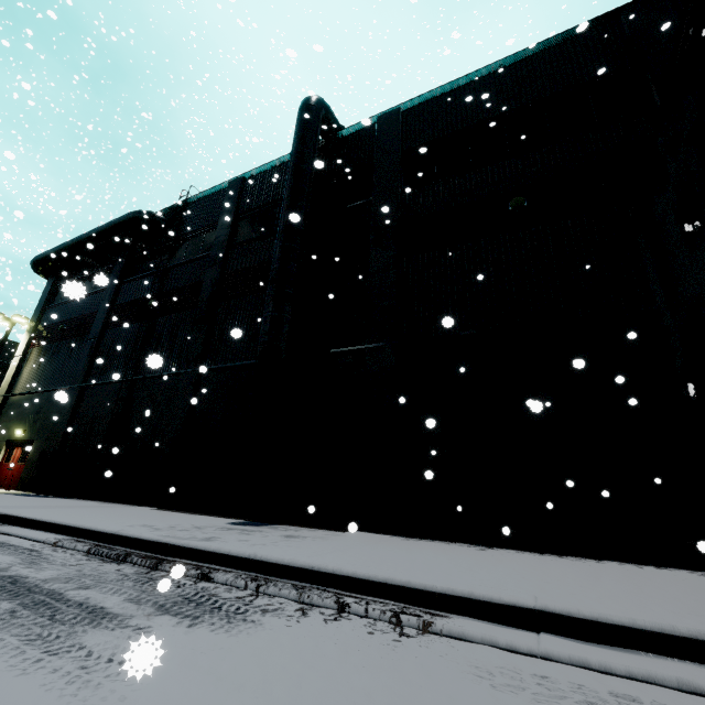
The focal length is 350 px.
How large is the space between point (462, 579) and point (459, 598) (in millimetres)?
624

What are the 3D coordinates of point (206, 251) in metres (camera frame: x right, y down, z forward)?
(-6.95, -4.80, 16.80)

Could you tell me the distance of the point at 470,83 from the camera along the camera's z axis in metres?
12.7

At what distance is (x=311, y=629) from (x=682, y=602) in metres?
3.93

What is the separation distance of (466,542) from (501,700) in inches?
240

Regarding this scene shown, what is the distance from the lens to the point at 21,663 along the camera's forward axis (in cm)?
225

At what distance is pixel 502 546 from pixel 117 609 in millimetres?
6930

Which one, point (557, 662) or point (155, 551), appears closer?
point (557, 662)

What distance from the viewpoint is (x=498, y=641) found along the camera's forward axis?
9.62 ft

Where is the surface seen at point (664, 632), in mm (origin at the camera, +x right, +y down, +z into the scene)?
(2481, 2227, 2801)

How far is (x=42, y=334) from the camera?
70.8 feet

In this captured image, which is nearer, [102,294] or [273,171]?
[273,171]

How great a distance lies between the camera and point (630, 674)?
8.31ft

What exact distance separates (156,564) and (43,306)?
83.3 ft

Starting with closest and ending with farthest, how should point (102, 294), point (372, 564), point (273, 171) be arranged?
point (372, 564), point (273, 171), point (102, 294)

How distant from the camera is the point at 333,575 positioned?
13.5 feet

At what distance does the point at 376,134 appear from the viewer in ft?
44.9

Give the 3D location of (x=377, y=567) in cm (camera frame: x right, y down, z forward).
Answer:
(31, 272, 446)

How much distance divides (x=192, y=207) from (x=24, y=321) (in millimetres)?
13928

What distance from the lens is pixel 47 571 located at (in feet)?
14.5

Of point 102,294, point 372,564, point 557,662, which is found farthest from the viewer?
point 102,294

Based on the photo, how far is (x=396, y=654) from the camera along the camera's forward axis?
2.70 meters

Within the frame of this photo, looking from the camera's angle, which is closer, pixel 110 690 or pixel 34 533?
pixel 110 690
